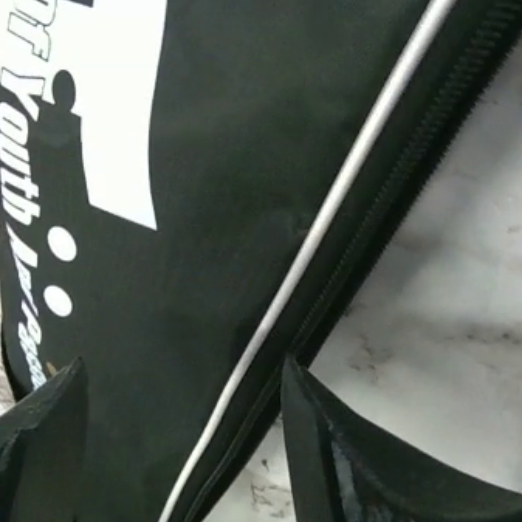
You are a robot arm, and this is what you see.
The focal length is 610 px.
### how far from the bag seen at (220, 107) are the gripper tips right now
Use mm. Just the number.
65

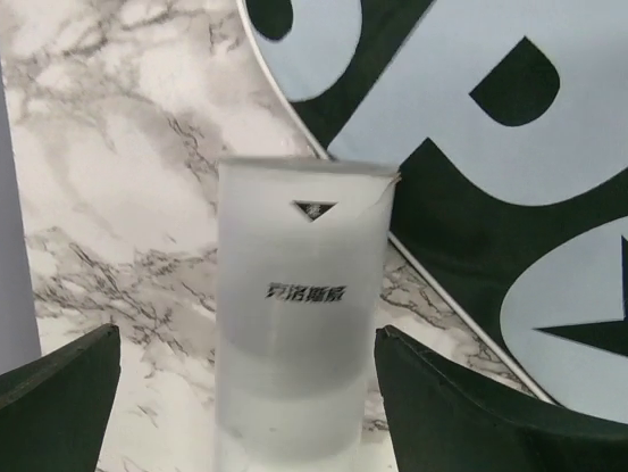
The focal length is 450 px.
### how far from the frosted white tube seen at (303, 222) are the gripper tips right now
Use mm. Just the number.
41

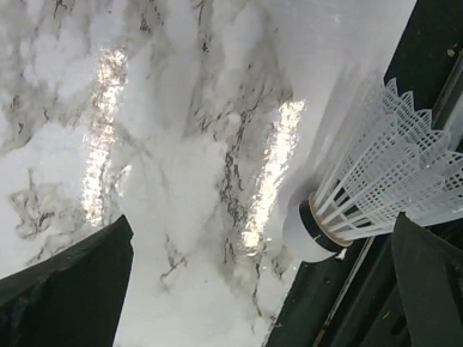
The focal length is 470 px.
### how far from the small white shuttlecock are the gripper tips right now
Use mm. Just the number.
54

